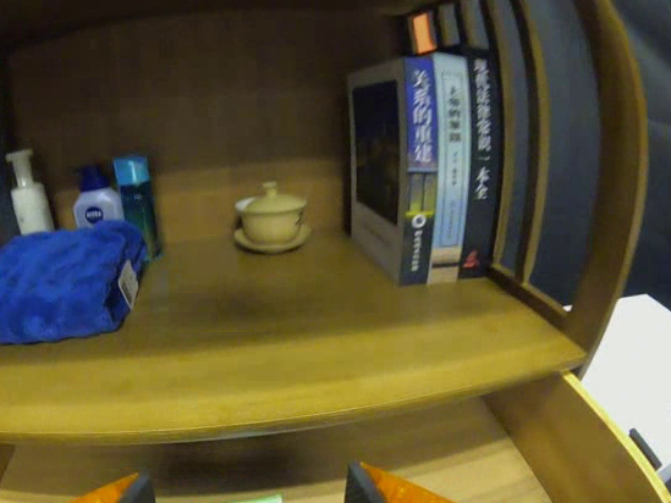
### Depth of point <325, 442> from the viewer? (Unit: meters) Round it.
0.32 m, roughly.

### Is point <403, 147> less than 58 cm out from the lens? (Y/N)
Y

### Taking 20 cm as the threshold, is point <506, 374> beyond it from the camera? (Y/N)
Y

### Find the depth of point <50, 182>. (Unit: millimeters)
That's 451 mm.

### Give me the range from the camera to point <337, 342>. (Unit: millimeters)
The camera is 306 mm from point <337, 342>.

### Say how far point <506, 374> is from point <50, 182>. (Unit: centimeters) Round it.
I get 59 cm.

